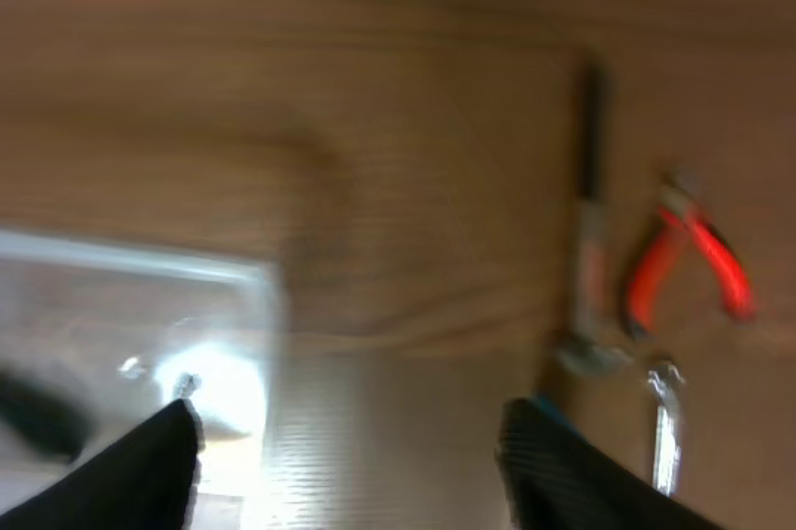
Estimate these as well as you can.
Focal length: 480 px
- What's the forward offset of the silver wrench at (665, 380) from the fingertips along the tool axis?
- About 18.2cm, forward only.
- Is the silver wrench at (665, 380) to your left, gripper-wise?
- No.
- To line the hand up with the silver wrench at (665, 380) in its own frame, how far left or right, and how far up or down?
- You'd move 20.8cm right and 12.9cm down.
